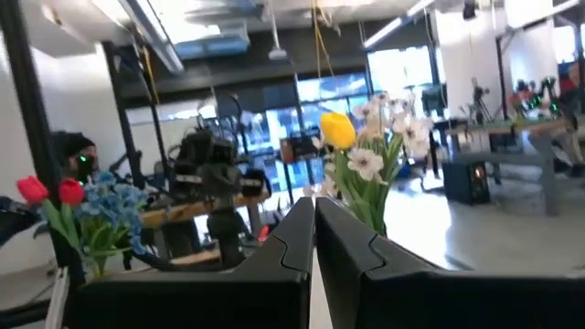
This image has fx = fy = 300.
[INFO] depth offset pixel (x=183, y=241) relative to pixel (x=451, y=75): -2.32 metres
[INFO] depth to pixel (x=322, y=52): 5.06 metres
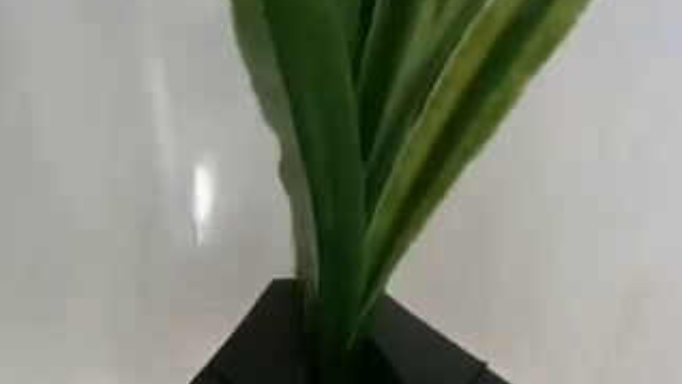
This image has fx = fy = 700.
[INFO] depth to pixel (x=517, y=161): 0.19 metres
